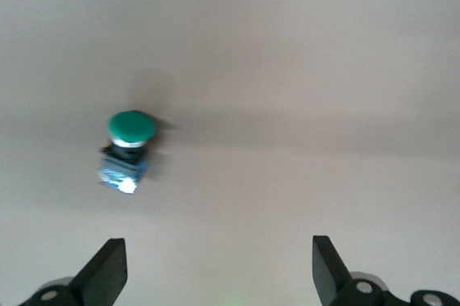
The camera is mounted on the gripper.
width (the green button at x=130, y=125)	41 mm
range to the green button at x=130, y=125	280 mm
